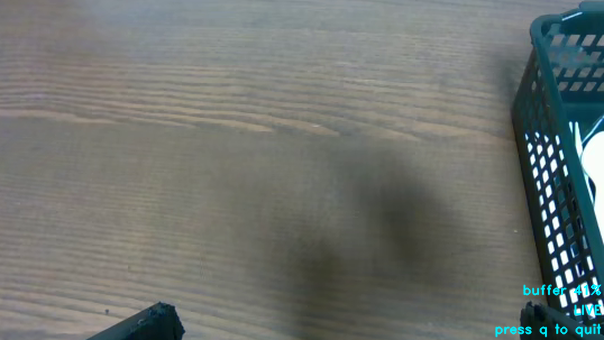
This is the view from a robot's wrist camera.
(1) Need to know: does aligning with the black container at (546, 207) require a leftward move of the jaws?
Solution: no
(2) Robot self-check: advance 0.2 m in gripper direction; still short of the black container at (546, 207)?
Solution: no
